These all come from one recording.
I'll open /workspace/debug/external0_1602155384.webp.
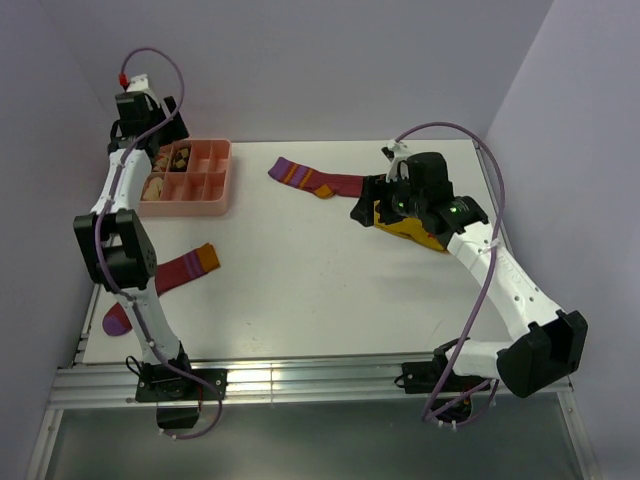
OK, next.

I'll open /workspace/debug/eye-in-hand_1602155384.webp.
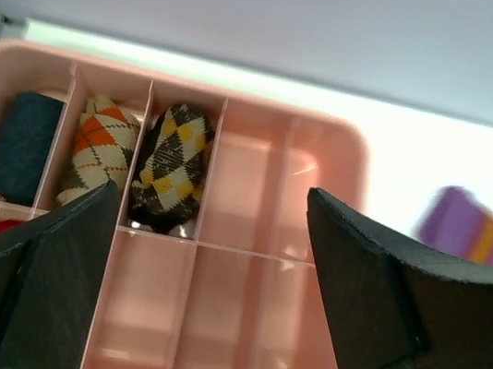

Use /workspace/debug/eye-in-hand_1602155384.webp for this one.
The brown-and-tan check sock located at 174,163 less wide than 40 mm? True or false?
false
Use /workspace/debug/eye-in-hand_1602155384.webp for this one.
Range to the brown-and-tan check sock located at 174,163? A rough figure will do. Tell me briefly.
Close to 288 mm.
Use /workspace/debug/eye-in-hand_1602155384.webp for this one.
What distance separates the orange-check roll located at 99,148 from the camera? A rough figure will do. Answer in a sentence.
It's 286 mm away.
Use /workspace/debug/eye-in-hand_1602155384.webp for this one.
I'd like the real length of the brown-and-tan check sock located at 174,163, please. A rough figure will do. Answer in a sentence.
It measures roughly 109 mm.
